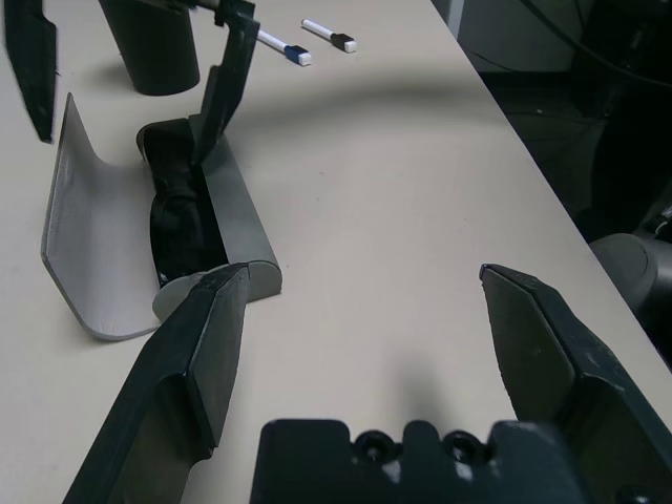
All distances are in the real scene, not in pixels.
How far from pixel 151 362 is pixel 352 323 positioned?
0.116 m

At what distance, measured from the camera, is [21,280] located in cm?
20.8

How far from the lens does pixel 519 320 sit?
0.098 m

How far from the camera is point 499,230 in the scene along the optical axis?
0.229m

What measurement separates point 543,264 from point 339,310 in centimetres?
10.7

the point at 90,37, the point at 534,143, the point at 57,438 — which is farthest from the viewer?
the point at 534,143

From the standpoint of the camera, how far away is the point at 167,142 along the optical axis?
0.827 feet

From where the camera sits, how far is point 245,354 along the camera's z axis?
0.175 metres

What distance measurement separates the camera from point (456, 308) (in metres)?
0.191

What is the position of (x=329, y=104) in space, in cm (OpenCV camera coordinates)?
(-0.6, -12.3, 34.8)

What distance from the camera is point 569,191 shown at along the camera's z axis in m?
1.556

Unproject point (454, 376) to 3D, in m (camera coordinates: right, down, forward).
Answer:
(0.048, 0.051, 0.166)

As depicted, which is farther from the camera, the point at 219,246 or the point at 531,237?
the point at 531,237

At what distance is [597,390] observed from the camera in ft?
0.240

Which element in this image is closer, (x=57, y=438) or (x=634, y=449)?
(x=634, y=449)

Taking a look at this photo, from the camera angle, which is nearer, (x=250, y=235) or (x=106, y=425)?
(x=106, y=425)

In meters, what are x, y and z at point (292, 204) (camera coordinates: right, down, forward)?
(-0.026, -0.028, 0.249)

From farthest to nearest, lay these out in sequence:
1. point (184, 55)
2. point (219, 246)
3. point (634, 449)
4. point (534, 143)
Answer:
point (534, 143) → point (184, 55) → point (219, 246) → point (634, 449)

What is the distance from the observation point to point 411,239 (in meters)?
0.225

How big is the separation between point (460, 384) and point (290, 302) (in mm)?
83

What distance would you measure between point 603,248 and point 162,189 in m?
0.386

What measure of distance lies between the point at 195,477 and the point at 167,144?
188 mm

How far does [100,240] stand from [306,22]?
400mm
